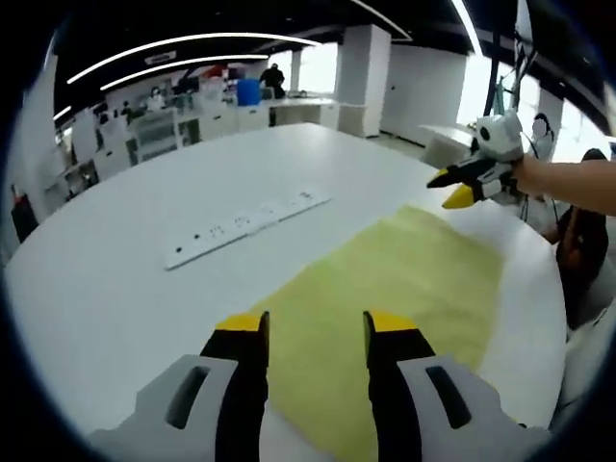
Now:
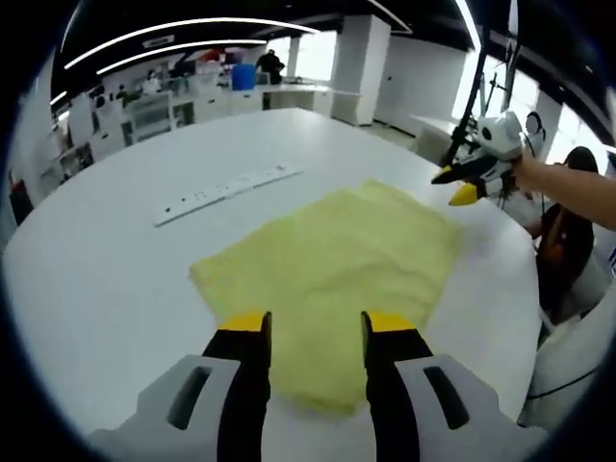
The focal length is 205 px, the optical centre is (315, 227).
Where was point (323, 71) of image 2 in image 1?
[327, 83]
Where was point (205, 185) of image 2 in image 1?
[221, 217]
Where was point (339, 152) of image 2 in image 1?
[364, 173]
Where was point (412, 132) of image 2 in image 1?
[421, 142]
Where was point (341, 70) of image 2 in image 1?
[344, 82]
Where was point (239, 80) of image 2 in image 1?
[244, 95]
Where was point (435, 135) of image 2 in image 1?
[445, 144]
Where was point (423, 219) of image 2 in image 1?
[463, 248]
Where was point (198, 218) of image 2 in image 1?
[218, 261]
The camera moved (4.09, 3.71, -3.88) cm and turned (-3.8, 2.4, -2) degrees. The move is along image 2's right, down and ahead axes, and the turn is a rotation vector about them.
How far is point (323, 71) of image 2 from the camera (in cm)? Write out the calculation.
In image 1: (327, 83)
Lens distortion: too large to triangulate
Depth by eye ≈ 411.7 cm
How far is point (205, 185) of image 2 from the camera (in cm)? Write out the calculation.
In image 1: (221, 217)
Lens distortion: too large to triangulate
Depth by eye ≈ 33.7 cm
